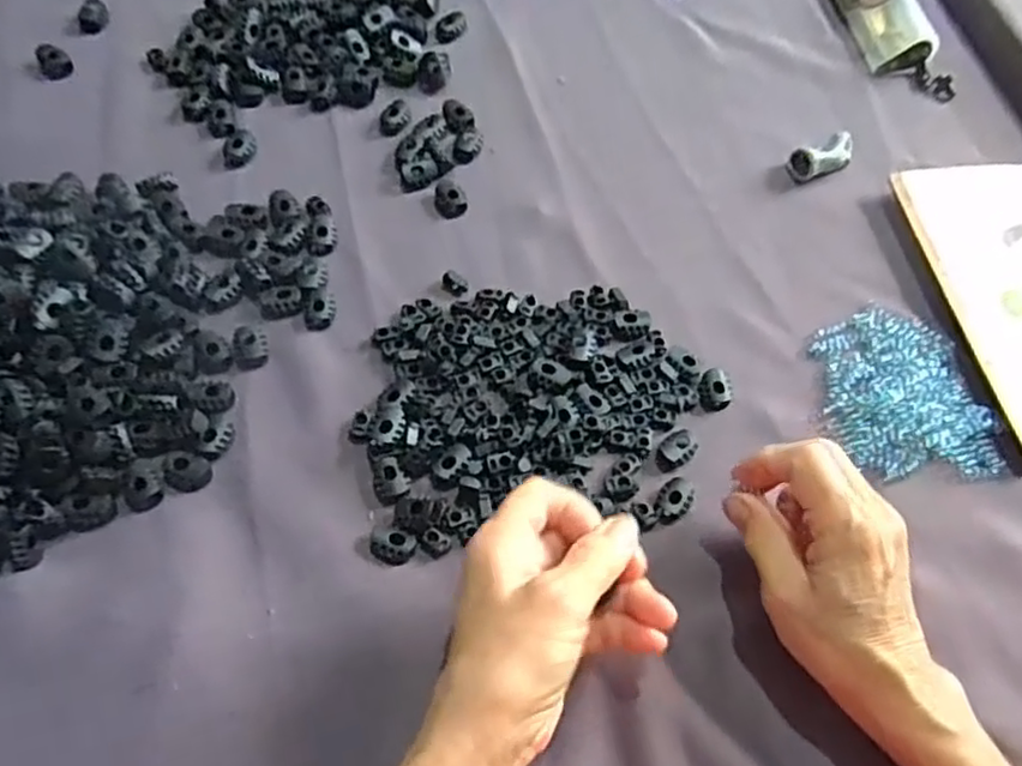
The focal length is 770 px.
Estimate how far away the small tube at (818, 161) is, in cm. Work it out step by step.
Opposite edges: (786, 172), (852, 147)
True span ≈ 4.5 cm
Apparent span = √((852 - 786)² + (172 - 147)²) = 71 px
Depth = focal length · true span / apparent span = 770 · 4.5 / 71 = 48.8 cm
